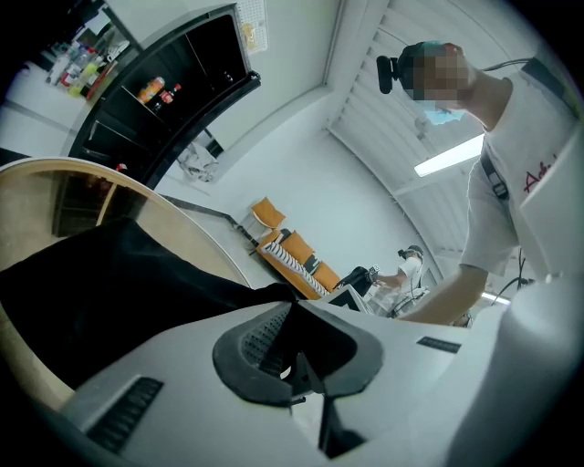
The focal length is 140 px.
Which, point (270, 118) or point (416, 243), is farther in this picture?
point (416, 243)

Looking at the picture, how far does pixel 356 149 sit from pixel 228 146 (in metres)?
2.444

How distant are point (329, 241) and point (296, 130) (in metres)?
1.975

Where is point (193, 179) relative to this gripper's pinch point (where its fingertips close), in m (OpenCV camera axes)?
(-0.909, -0.533, 0.940)

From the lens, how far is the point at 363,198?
257.8 centimetres

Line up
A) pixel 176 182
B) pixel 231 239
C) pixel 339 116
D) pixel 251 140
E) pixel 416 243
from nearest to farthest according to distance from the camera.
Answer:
pixel 176 182 → pixel 251 140 → pixel 231 239 → pixel 339 116 → pixel 416 243

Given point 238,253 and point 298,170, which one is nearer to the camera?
point 238,253

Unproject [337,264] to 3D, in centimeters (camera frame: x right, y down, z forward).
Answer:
(84.4, 63.8, 256.8)

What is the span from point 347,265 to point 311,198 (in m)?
1.483

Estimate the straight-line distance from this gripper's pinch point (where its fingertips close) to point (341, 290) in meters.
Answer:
0.061

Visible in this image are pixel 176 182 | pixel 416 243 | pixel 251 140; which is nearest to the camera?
pixel 176 182

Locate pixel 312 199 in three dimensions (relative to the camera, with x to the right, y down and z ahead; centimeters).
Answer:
(35.4, -61.2, 251.9)

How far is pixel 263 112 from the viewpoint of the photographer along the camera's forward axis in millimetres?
1327

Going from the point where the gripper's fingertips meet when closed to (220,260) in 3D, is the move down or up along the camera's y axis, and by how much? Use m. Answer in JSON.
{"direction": "down", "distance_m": 0.041}

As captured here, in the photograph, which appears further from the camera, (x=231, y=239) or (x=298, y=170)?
(x=298, y=170)

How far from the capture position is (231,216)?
94.21 inches

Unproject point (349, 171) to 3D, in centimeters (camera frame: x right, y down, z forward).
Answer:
(114.2, -123.9, 255.4)

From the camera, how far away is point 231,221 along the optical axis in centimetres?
238.0

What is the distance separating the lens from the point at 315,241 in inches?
100.01

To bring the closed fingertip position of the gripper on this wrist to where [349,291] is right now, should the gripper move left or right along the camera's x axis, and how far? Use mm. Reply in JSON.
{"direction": "right", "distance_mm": 53}

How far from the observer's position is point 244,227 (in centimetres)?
244.0

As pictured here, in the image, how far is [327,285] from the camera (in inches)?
87.48

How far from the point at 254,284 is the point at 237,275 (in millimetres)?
1087

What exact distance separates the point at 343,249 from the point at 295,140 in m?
2.159

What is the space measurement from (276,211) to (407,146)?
250.2 cm

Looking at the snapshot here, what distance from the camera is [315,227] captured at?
253.5 centimetres

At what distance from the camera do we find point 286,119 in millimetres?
1466
